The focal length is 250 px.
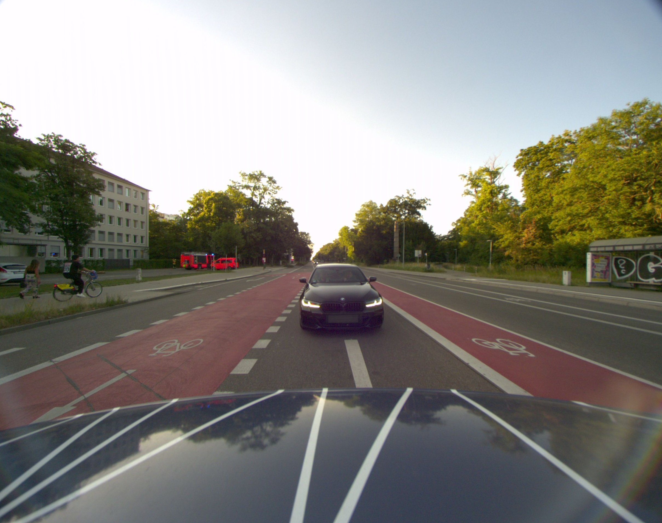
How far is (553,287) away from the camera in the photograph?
1605 centimetres

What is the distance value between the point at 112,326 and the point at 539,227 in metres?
39.1

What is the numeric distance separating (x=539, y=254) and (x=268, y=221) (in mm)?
44888

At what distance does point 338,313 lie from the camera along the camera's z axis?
4.94 m

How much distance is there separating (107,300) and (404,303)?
40.5 feet

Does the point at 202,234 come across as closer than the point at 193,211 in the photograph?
Yes

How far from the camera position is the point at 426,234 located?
62000mm

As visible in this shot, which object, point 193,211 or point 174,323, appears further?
point 193,211

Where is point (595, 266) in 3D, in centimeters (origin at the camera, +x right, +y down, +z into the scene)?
(1660, 35, 1614)

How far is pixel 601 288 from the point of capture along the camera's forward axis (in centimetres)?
1600

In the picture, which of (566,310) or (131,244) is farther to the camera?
(131,244)

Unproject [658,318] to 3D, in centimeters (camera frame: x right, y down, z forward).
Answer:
(1033, 181, 812)

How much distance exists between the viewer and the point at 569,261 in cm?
2527

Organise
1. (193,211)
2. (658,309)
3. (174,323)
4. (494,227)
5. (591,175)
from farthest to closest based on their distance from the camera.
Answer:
(193,211) > (494,227) > (591,175) > (658,309) > (174,323)

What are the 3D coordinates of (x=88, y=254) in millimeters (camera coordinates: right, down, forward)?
(-43015, -1294, 43237)

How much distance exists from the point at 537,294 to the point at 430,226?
54.5 metres

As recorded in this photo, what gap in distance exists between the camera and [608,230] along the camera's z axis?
966 inches

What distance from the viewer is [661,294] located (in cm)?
1355

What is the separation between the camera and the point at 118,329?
21.2ft

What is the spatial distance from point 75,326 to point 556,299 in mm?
18457

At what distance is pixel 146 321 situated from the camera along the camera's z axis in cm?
723

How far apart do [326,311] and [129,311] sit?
8432mm

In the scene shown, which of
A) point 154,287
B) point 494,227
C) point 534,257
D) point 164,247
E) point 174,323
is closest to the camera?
point 174,323
